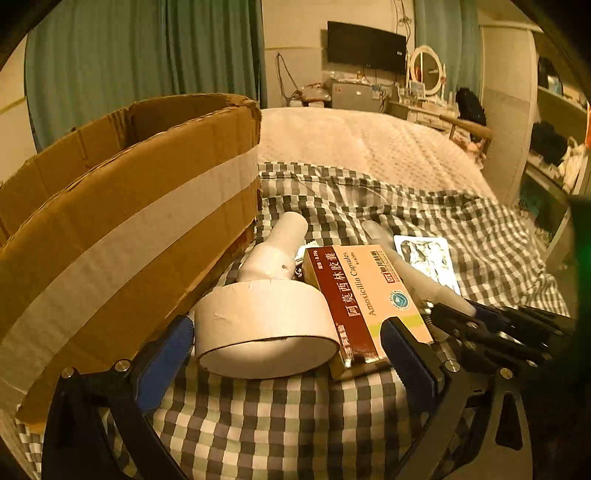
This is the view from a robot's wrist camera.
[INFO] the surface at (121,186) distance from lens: 7.6 centimeters.
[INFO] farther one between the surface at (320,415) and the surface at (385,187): The surface at (385,187).
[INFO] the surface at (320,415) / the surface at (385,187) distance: 26.4 centimeters.
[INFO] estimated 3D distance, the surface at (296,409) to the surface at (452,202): 32.1 centimeters.
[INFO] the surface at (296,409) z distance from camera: 12.2 centimeters.
